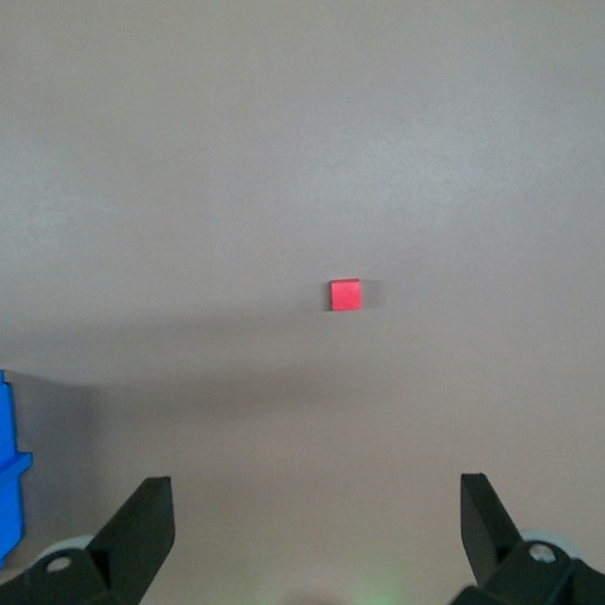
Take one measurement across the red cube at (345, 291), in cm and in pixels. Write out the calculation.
Real span ≈ 3.9 cm
Opposite edges: (345, 279), (345, 310)
Span in the image = 310 − 279 = 31 px
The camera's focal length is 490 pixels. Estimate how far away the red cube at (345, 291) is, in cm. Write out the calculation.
Depth = focal length × real span / span in the image = 490 × 3.9 / 31 = 61.6 cm
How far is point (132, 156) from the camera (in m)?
0.600
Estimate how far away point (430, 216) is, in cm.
61.6
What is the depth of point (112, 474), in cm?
66.4
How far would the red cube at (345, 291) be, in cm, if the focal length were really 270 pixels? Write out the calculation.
Depth = focal length × real span / span in the image = 270 × 3.9 / 31 = 34.0 cm
